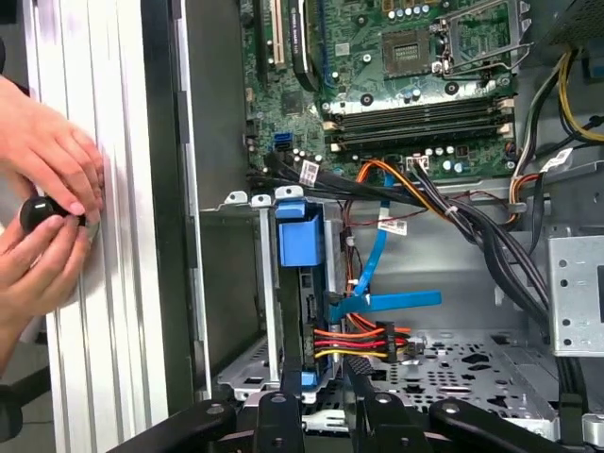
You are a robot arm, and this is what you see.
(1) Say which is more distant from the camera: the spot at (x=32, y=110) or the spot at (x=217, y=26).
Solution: the spot at (x=32, y=110)
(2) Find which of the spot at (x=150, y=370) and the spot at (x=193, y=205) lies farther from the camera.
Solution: the spot at (x=150, y=370)
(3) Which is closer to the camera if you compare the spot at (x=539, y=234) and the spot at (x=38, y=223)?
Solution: the spot at (x=539, y=234)
